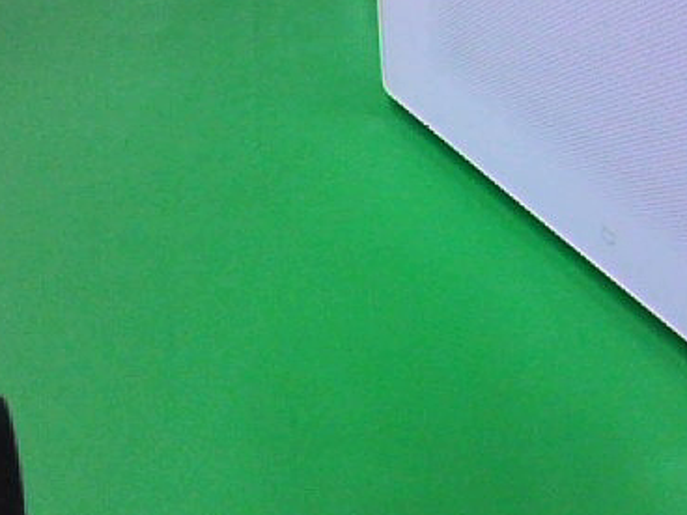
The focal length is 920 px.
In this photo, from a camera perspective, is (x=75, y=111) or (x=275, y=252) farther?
(x=75, y=111)

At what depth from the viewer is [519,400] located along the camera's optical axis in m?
0.41

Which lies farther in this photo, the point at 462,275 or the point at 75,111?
the point at 75,111

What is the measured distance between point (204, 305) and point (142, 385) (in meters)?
0.05

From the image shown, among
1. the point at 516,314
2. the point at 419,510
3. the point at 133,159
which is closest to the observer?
the point at 419,510

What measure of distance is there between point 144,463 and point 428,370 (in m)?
0.13

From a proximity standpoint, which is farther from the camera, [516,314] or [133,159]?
[133,159]

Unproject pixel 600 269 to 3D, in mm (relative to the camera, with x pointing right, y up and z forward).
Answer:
(127, -6, 451)

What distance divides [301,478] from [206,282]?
120mm

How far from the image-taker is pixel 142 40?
60.1 cm

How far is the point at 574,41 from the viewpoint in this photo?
14.79 inches

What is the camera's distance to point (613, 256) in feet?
1.41

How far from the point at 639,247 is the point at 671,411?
0.240 ft

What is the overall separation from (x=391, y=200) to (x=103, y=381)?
0.563ft

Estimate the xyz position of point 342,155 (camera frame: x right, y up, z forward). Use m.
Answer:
(-0.001, 0.057, 0.518)

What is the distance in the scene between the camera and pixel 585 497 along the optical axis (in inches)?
15.01

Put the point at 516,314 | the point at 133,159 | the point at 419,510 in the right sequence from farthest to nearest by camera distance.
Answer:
1. the point at 133,159
2. the point at 516,314
3. the point at 419,510

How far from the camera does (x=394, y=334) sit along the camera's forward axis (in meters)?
0.44

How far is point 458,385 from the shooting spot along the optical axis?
1.376 feet

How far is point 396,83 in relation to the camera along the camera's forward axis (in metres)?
0.52

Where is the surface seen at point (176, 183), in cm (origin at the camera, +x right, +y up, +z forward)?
(-9.3, 4.1, 51.6)

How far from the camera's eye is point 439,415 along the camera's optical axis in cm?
41.1

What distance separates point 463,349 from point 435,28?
16.2 cm
